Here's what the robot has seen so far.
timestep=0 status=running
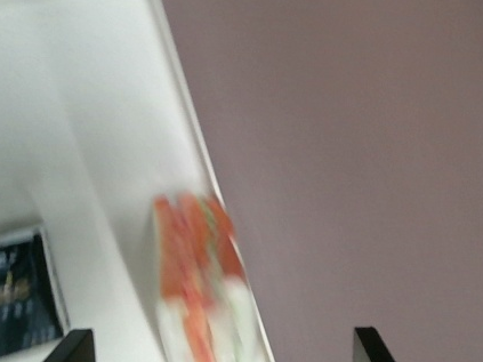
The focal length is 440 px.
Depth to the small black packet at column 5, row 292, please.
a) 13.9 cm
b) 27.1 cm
b
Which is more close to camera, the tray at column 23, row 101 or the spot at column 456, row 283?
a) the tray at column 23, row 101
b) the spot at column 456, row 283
a
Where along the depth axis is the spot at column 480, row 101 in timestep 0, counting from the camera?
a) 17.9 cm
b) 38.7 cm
b
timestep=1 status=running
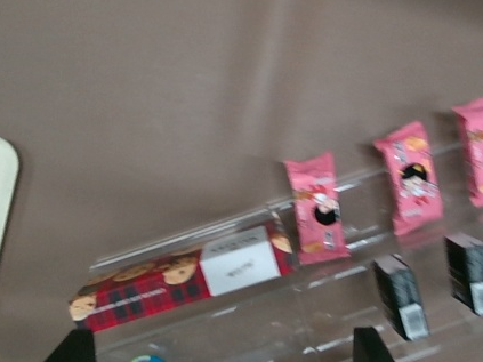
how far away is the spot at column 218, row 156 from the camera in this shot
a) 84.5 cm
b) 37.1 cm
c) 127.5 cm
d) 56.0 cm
d
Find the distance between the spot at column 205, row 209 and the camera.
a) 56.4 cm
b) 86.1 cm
a
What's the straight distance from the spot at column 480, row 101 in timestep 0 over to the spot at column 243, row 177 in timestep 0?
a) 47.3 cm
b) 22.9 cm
b
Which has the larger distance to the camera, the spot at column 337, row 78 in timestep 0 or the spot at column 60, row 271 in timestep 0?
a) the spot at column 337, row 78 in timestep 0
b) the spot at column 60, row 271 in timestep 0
a
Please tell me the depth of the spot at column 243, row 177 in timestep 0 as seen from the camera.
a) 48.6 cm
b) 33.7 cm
b
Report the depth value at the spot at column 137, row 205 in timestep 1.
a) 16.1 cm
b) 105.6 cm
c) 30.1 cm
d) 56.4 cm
d
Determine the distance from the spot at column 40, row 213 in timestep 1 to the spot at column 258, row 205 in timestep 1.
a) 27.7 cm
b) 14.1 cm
a
